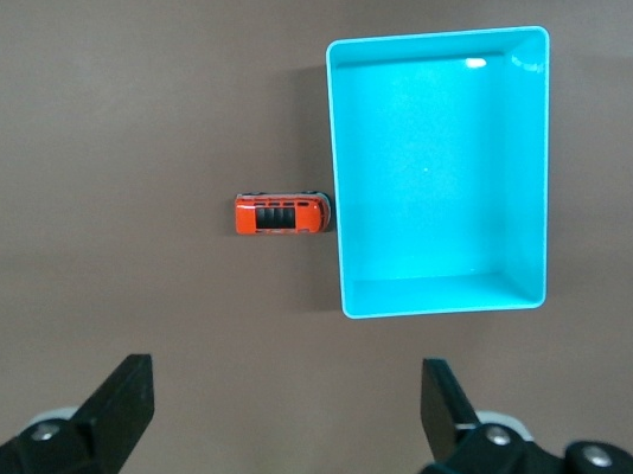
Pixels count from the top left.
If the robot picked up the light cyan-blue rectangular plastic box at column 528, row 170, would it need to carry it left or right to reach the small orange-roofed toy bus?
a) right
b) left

b

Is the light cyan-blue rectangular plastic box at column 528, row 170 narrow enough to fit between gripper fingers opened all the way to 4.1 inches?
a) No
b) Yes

a

